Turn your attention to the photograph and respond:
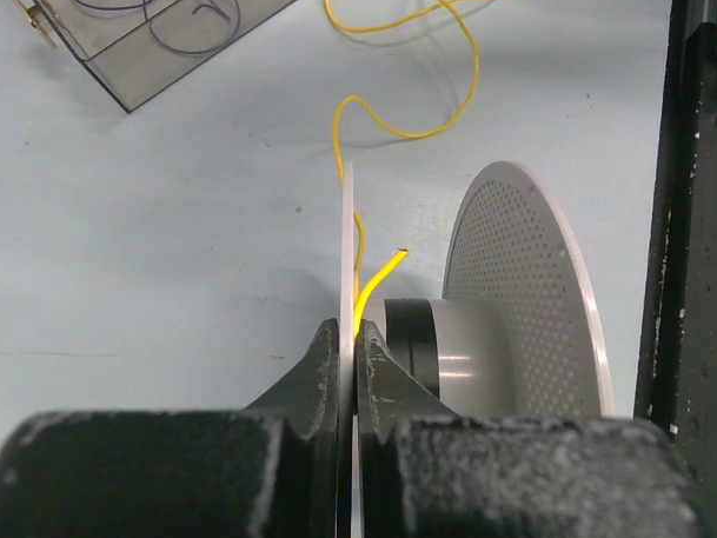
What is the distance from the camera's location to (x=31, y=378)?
1.003ft

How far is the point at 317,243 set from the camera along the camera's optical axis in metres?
0.325

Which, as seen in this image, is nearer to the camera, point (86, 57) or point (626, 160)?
point (626, 160)

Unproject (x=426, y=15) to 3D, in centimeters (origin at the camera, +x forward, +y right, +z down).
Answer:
(36.8, 5.4, -20.2)

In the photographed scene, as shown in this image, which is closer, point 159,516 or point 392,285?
point 159,516

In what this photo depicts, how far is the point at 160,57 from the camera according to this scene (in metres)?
0.331

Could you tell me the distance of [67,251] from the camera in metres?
0.326

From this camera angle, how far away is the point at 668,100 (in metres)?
0.351

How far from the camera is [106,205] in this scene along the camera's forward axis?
1.096 ft

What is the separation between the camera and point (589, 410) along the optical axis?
0.414ft

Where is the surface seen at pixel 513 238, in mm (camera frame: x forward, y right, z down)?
(178, 60, -12)

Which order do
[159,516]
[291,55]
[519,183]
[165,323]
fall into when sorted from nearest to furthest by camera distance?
[159,516] → [519,183] → [165,323] → [291,55]

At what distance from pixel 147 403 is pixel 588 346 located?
0.275m

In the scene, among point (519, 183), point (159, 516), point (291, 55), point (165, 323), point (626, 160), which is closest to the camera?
point (159, 516)

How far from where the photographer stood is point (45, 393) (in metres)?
0.303

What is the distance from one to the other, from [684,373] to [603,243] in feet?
0.327

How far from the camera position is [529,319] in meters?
0.168

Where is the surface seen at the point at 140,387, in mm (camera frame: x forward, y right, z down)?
(303, -145, 79)

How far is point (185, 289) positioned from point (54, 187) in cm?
13.0

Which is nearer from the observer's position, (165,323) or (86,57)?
(165,323)

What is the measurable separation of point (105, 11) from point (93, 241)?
196 mm

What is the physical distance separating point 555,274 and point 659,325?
22.0 centimetres

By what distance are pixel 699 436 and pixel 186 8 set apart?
44.1 cm
